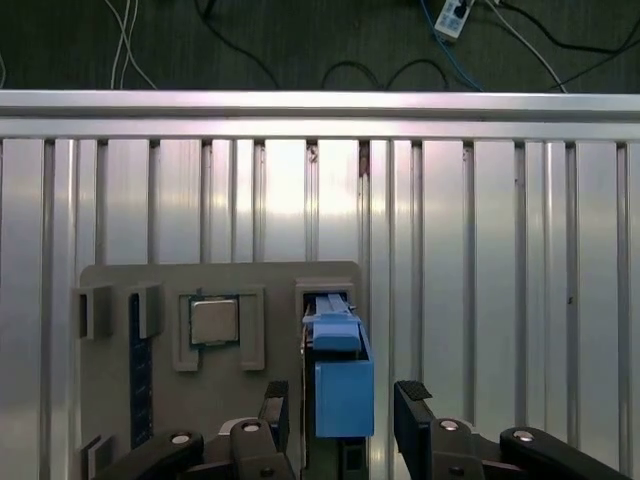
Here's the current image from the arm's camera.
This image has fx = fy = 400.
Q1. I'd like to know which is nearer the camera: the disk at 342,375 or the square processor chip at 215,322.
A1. the disk

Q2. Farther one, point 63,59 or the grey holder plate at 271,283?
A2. point 63,59

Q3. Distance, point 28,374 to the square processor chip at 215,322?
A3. 0.154 m

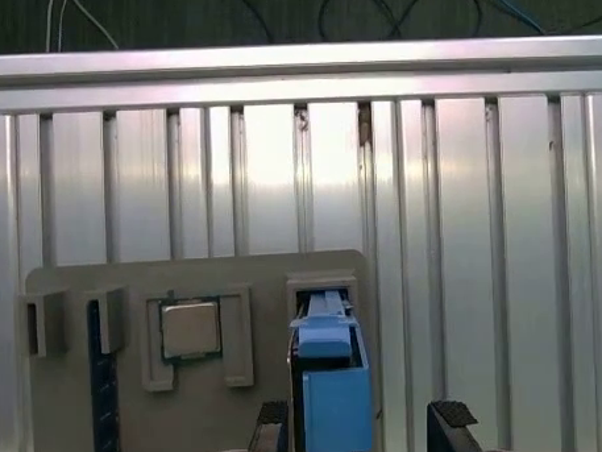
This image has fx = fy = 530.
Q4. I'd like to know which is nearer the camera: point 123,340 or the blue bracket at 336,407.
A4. the blue bracket at 336,407

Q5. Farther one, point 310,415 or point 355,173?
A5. point 355,173

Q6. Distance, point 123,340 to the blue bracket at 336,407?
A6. 0.191 m

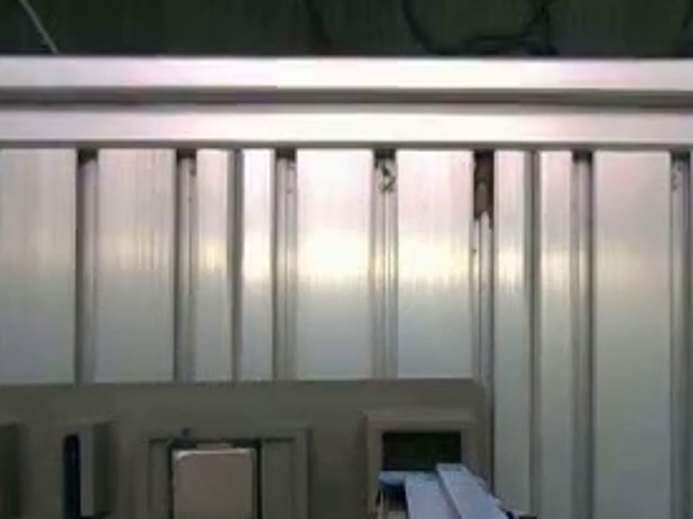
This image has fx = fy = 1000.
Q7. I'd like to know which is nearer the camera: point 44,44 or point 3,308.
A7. point 3,308

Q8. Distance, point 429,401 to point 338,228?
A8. 0.079 m

